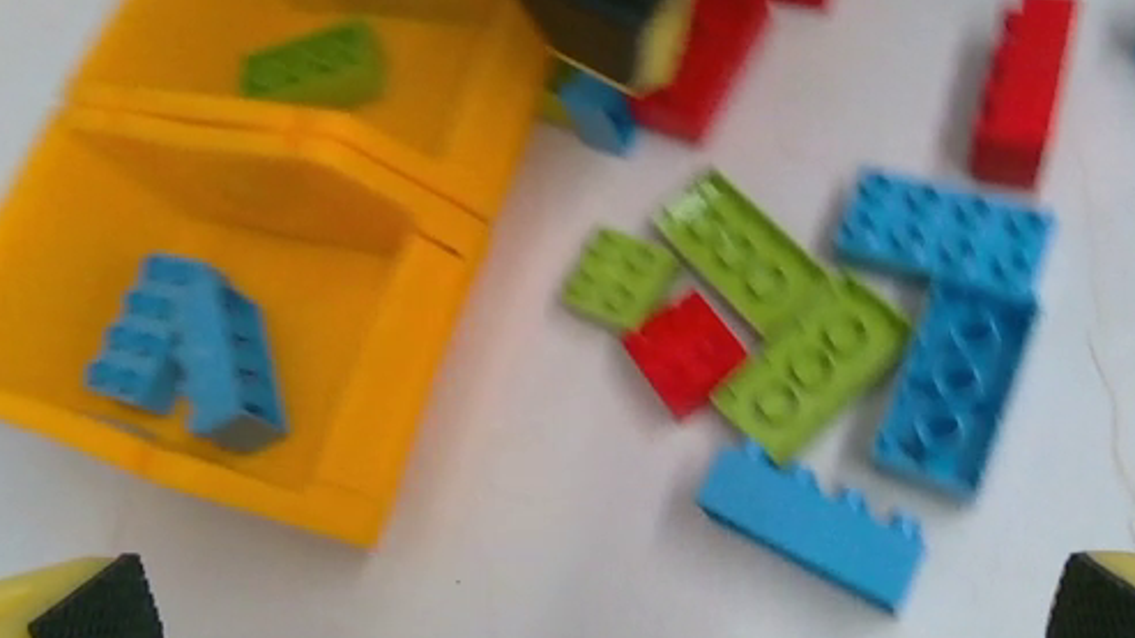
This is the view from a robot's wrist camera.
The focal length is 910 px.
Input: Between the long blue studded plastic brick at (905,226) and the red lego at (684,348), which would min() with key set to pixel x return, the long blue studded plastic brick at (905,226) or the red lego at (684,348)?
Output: The red lego
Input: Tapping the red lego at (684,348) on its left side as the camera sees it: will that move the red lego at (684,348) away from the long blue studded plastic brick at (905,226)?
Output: No
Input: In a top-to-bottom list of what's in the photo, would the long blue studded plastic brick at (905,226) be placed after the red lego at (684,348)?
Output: No
